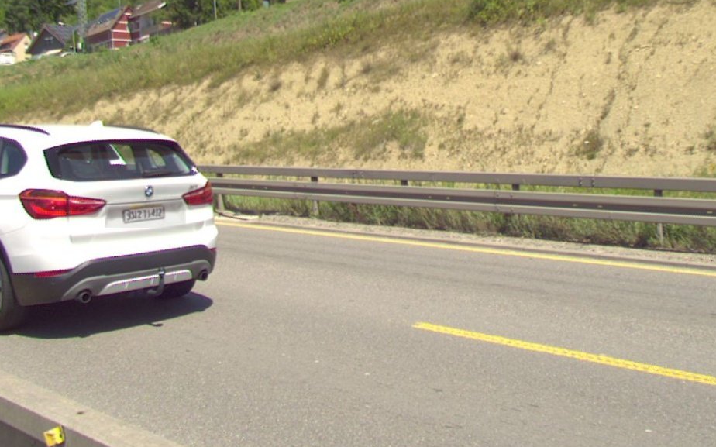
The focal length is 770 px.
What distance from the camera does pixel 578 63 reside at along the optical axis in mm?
17717

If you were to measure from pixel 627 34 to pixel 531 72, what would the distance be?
2.38 metres

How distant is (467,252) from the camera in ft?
32.4

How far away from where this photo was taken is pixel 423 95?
19635 millimetres

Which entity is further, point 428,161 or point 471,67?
point 471,67

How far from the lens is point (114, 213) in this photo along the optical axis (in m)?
4.85

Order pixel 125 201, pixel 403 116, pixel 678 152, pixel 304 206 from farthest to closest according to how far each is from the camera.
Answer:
pixel 403 116 > pixel 678 152 > pixel 304 206 > pixel 125 201

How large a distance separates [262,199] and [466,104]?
1374cm

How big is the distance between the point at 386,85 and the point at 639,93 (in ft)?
24.2

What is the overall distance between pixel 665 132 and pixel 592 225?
17.6 ft

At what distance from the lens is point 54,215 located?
5.19 m

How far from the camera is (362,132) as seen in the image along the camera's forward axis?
63.1ft

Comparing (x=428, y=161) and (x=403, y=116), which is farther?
(x=403, y=116)

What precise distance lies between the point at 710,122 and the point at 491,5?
9.07m

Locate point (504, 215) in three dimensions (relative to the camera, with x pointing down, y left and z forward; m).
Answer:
(-0.12, -2.07, 10.96)

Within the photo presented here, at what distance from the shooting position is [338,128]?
2014 cm

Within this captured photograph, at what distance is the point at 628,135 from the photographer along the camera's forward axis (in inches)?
585

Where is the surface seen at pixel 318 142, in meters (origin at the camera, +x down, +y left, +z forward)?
(-2.02, 1.03, 19.77)

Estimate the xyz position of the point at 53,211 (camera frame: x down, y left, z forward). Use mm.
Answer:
(-88, 2058, 5253)

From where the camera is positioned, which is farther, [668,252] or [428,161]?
[428,161]

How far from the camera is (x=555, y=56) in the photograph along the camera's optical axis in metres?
18.5

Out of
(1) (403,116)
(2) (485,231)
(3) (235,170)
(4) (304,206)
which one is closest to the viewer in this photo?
(4) (304,206)

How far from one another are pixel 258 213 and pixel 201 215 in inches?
17.8
